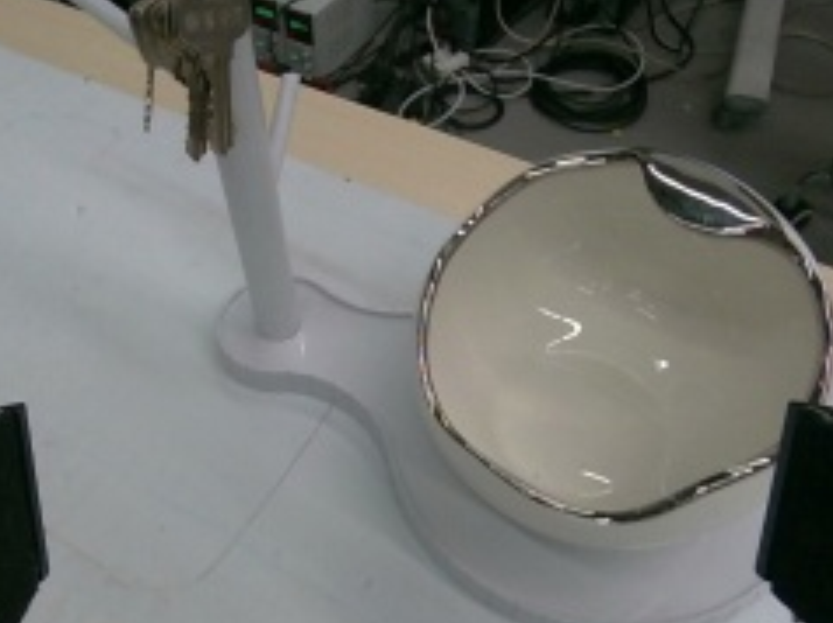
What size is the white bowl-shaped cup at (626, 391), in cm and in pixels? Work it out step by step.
True span ≈ 12.9 cm
Opposite edges: (626, 152), (626, 547)
Apparent span = 547 - 152 = 395 px
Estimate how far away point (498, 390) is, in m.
0.306
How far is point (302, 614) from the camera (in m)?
0.290
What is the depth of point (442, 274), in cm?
26.1
